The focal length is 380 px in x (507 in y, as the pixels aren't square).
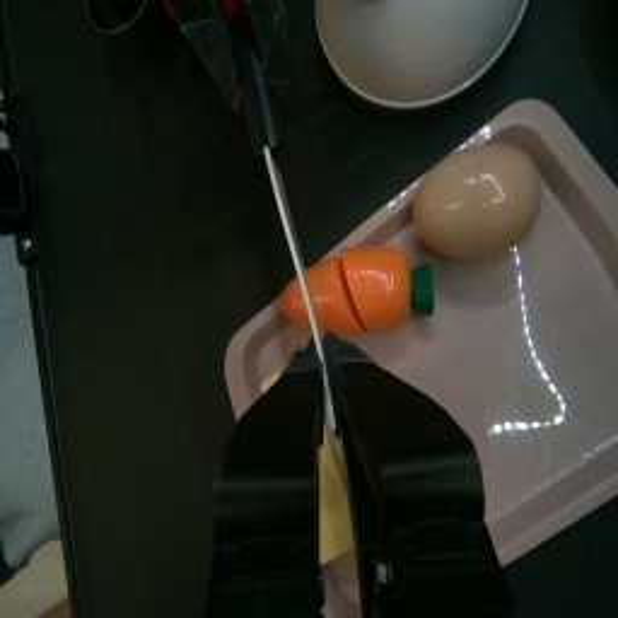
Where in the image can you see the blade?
(283, 220)

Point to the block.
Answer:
(327, 505)

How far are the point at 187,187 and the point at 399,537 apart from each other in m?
0.276

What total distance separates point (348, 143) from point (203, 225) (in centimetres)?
11.7

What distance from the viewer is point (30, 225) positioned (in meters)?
0.342

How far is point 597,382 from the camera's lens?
8.06 inches

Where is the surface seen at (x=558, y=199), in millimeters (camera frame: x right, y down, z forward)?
(148, -49, 222)

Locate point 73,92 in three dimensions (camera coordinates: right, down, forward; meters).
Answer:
(-0.221, -0.153, 0.353)

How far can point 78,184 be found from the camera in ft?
1.095

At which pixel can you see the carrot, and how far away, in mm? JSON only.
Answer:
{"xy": [358, 298], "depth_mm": 218}

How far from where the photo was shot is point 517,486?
207mm

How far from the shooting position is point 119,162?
324 mm

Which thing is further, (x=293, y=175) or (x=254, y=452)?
(x=293, y=175)

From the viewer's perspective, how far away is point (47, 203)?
341 mm

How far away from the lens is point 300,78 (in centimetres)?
28.6

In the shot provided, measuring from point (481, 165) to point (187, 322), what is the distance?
8.26 inches

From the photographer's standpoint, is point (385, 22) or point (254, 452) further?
point (385, 22)

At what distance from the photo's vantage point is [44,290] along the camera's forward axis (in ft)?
1.071

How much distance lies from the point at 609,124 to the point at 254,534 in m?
0.268

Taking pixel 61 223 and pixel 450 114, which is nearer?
pixel 450 114
